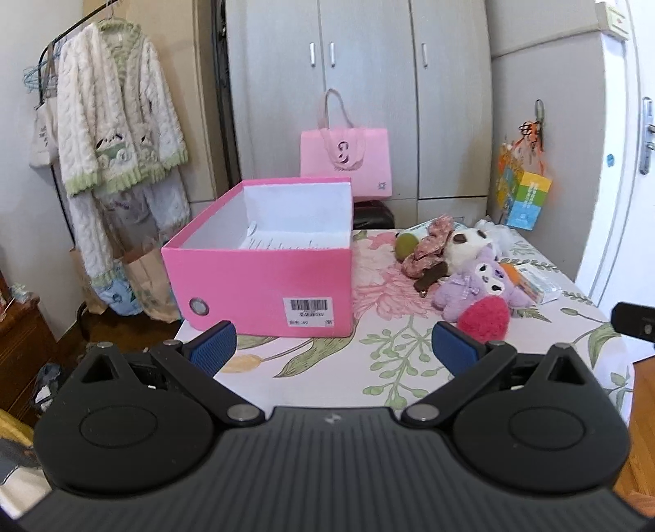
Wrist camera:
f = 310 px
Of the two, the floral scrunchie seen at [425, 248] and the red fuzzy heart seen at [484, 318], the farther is the floral scrunchie.
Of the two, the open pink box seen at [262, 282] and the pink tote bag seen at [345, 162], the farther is the pink tote bag.
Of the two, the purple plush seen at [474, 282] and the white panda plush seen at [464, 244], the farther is the white panda plush.
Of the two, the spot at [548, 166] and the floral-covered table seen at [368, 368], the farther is the spot at [548, 166].
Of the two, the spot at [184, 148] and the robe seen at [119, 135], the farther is the spot at [184, 148].
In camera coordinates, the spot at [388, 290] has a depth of 0.404 m.
